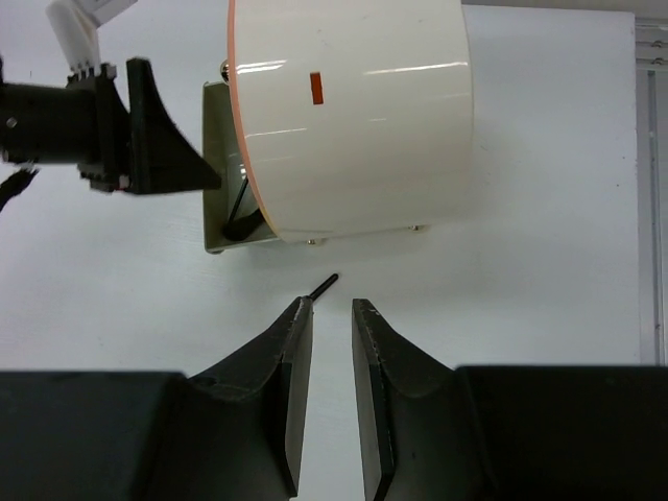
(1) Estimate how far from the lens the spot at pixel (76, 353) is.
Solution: ~19.7 in.
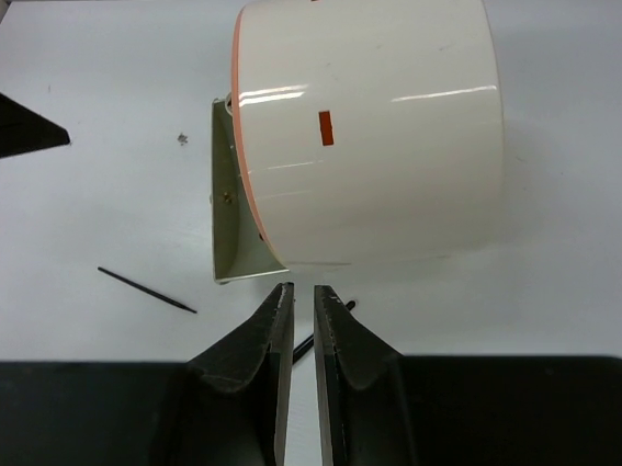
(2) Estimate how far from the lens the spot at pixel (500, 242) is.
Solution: ~18.3 in.
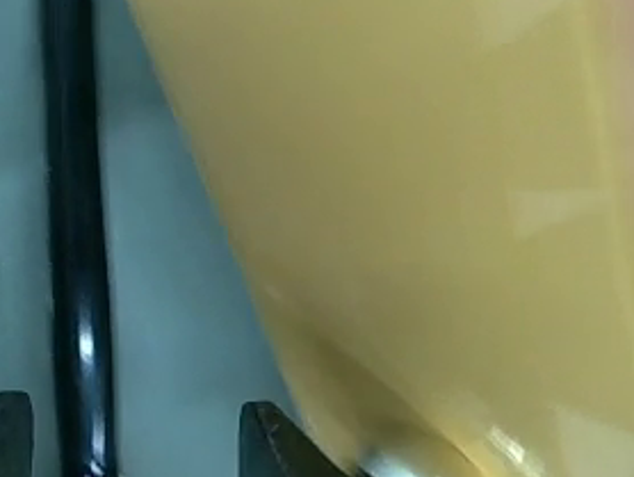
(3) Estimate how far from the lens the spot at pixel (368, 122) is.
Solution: ~4.1 in.
